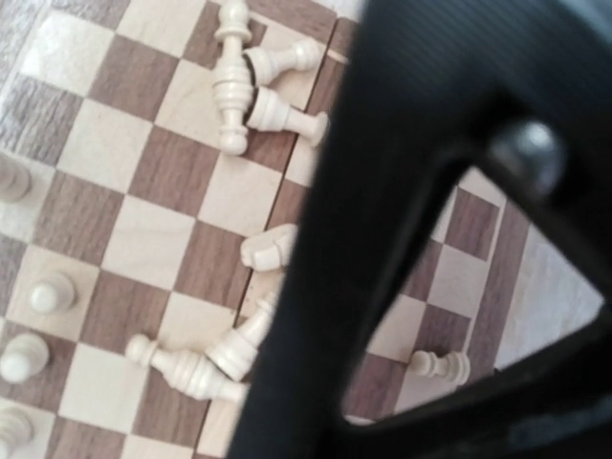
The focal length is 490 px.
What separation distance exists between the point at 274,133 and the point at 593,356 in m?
0.168

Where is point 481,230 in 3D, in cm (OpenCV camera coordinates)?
(9.4, 0.1, 24.7)

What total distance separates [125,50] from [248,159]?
6.9cm

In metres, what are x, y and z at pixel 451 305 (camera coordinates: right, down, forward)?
(0.076, 0.038, 0.238)

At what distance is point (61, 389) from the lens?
17.5cm

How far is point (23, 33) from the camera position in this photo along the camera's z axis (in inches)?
6.87

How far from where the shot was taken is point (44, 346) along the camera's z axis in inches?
6.73

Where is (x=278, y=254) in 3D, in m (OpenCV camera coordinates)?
(-0.009, 0.010, 0.191)

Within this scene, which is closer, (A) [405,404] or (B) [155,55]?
(B) [155,55]

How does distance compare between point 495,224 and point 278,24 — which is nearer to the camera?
point 278,24

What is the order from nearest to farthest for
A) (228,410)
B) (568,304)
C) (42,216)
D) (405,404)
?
(42,216) < (228,410) < (405,404) < (568,304)

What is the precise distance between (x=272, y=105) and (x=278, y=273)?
70 mm

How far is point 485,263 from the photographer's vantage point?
247mm

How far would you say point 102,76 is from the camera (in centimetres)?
18.5

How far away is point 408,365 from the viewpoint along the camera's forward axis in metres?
0.229

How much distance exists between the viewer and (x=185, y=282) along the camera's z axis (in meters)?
0.193

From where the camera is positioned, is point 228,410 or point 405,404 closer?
point 228,410

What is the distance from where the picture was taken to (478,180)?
247mm

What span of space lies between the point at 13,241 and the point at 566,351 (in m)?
0.184

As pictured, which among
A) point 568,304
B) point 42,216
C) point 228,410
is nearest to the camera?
point 42,216

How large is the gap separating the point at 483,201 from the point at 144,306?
6.88 inches

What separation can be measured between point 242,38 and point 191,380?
0.454 ft

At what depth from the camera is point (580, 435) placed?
0.047m
